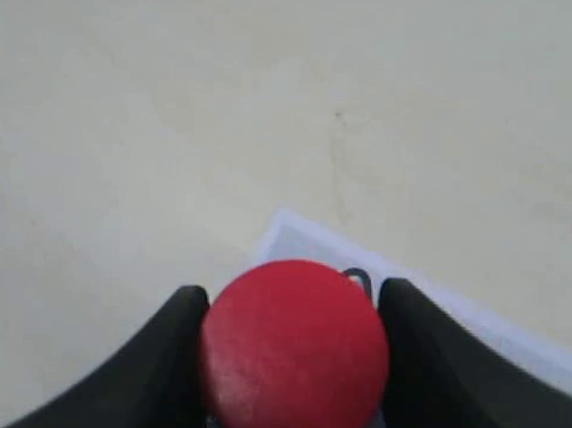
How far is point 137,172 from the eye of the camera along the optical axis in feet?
0.60

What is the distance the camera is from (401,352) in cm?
10.0

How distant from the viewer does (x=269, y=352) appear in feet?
0.33

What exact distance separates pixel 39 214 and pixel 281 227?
75mm

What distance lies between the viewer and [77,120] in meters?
0.19

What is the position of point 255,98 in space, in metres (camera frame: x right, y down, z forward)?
(-0.010, -0.038, 0.188)

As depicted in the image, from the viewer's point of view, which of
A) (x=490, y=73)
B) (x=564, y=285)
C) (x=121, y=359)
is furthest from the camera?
(x=490, y=73)

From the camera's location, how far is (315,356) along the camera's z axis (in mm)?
100

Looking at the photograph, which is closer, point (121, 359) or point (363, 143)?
point (121, 359)

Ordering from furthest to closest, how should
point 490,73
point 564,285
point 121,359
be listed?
point 490,73
point 564,285
point 121,359

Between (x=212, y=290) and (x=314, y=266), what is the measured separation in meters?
0.07

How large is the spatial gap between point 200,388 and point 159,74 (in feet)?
0.41

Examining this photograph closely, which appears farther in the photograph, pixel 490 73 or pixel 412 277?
pixel 490 73

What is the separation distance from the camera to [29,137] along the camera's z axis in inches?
7.47

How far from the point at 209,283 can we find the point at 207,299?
5.6 cm

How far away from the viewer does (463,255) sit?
0.17 m

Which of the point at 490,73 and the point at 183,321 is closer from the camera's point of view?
the point at 183,321

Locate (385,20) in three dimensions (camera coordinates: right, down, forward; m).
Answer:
(0.033, -0.065, 0.195)

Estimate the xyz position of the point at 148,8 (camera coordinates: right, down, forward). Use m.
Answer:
(-0.049, -0.073, 0.205)

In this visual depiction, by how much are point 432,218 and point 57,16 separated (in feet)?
0.49

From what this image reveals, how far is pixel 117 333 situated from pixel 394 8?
0.14 meters

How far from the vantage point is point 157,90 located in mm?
193

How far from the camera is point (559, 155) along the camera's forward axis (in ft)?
0.57
